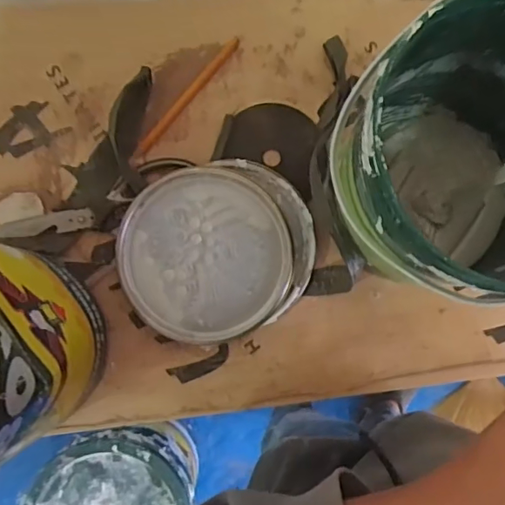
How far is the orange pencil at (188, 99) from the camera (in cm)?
47.7
